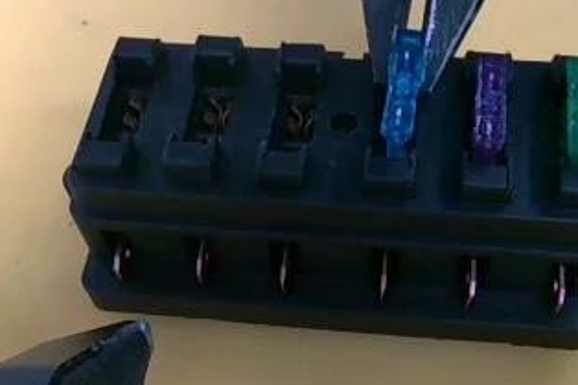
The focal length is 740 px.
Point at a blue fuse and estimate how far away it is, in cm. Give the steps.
Position in the image: (407, 59)
Endpoints: (395, 156), (412, 30)
Size in the image = sqrt((412 - 395)**2 + (156 - 30)**2) = 127 px
Real size ~ 2.0 cm
Distance = focal length * real size / size in the image = 740 * 2.0 / 127 = 11.7 cm
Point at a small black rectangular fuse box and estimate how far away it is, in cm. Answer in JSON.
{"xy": [236, 188], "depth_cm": 12.1}
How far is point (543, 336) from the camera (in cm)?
13.0
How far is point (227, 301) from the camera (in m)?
0.134
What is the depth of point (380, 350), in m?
0.137
